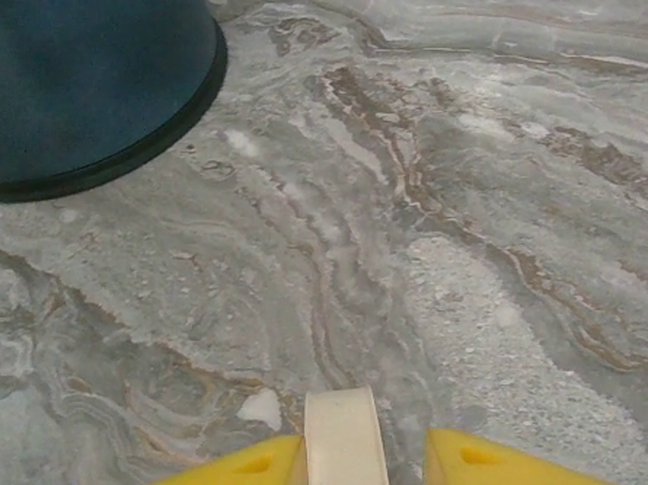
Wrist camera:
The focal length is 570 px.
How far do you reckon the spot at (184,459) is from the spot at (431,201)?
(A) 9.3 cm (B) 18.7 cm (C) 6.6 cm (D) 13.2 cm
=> (B) 18.7 cm
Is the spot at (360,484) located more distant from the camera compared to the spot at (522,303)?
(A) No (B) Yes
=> (A) No
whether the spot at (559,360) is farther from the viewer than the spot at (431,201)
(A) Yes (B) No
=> (B) No
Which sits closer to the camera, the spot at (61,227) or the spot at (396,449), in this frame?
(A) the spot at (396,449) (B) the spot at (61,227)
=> (A) the spot at (396,449)
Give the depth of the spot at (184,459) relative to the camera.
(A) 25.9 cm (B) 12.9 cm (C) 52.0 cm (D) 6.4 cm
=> (A) 25.9 cm
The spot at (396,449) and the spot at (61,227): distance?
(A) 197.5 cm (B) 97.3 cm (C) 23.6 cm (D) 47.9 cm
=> (C) 23.6 cm
